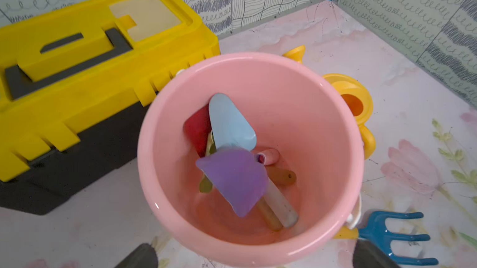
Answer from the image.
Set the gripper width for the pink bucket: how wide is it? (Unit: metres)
Something like 0.205 m.
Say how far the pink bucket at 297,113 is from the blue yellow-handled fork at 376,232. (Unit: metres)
Around 0.221 m.
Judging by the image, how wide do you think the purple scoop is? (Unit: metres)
I'd estimate 0.067 m.
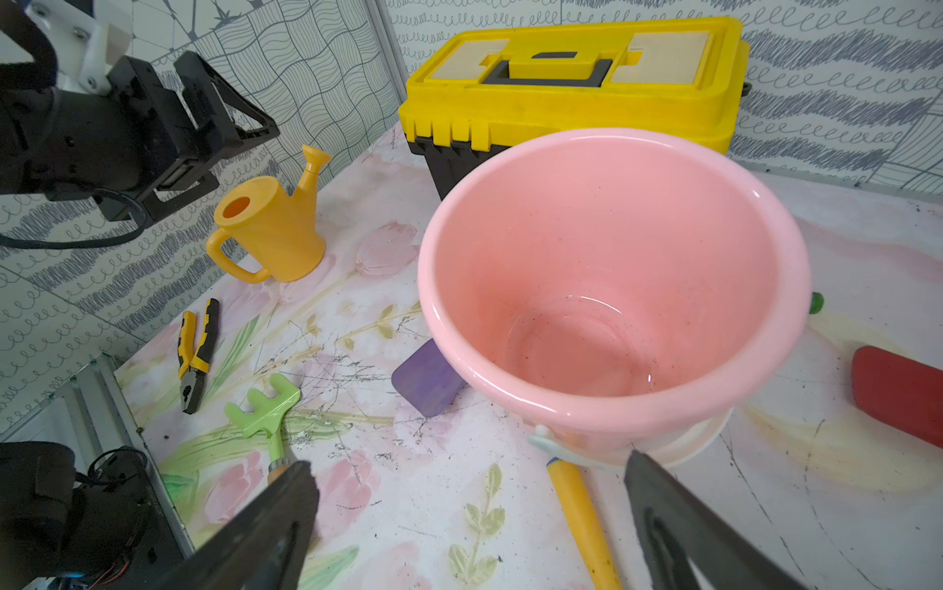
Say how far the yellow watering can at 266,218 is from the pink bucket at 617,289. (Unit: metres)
Around 0.446 m.
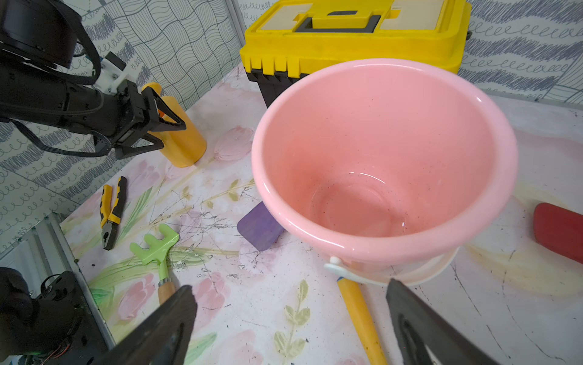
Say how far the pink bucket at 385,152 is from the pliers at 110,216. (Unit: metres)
Around 0.546 m.
